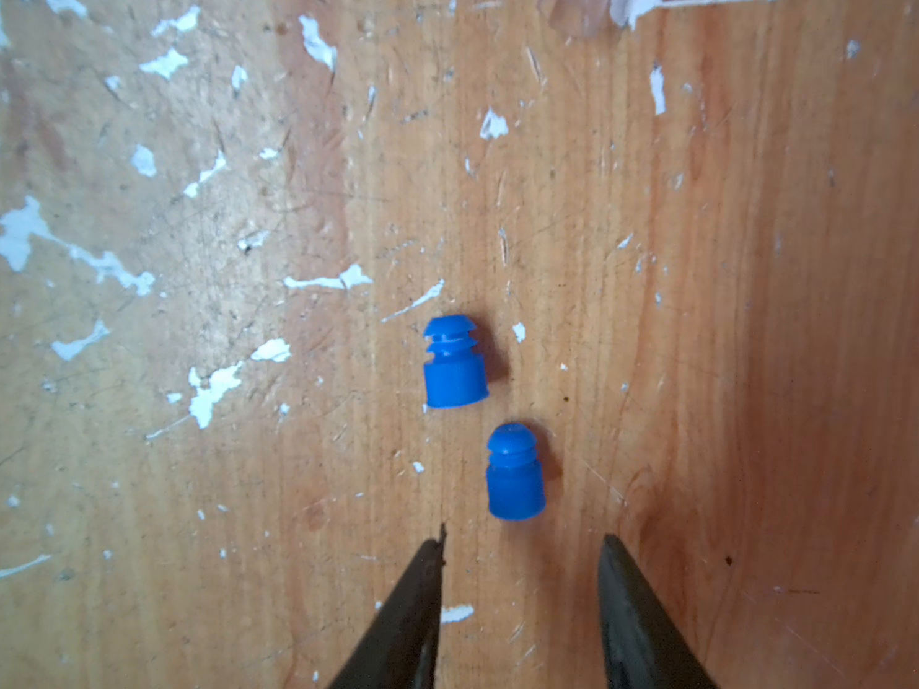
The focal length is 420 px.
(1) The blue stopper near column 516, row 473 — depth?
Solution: From where the picture was taken, the blue stopper near column 516, row 473 is about 4 in away.
